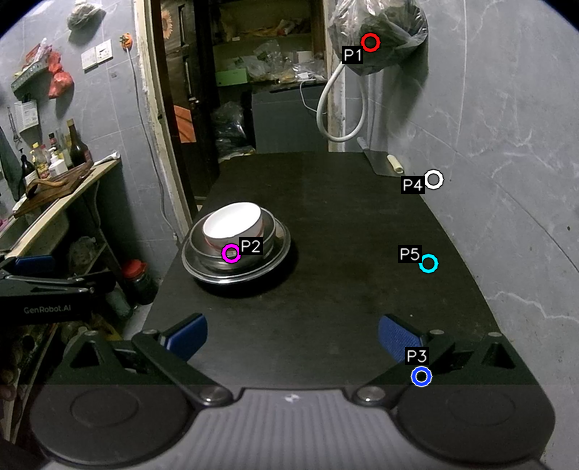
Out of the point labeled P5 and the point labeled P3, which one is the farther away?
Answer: point labeled P5
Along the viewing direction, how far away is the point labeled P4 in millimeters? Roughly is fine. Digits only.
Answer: 470
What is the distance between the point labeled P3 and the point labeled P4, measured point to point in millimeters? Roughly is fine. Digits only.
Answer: 510
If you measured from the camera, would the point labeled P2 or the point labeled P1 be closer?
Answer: point labeled P2
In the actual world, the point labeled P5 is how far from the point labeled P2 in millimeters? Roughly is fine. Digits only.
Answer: 292
